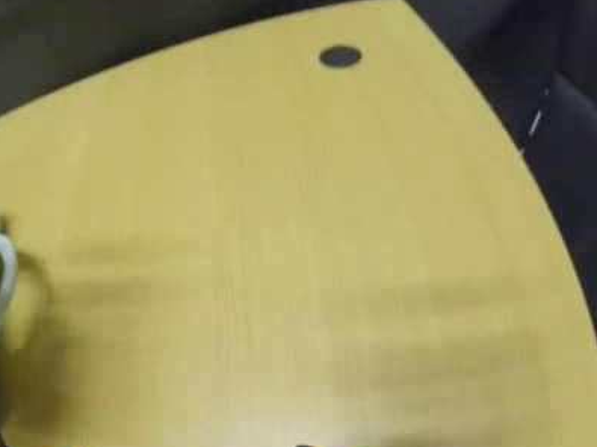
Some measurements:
| depth reading for pixel (34,257) (cm) | 47.8 |
| measured depth of pixel (464,423) (cm) | 29.9 |
| camera depth of pixel (448,423) (cm) | 30.2 |
| camera-to-pixel (287,162) distance (cm) | 49.3 |
| shallower of pixel (215,46) and pixel (436,203) | pixel (436,203) |
| Distance (pixel (448,423), pixel (34,257)) (cm) | 46.0 |
